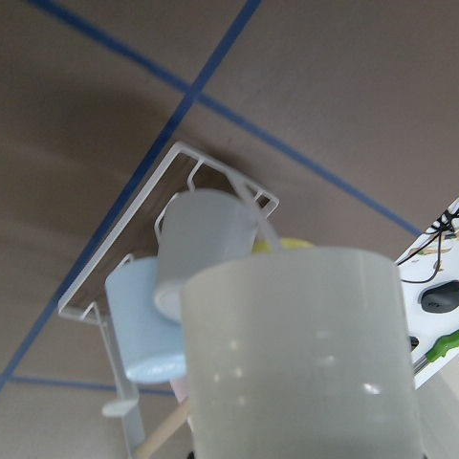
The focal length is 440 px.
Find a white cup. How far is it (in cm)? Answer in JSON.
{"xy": [299, 359], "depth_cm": 11.8}
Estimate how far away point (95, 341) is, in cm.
56.7
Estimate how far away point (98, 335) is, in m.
0.562
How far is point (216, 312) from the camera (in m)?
0.131
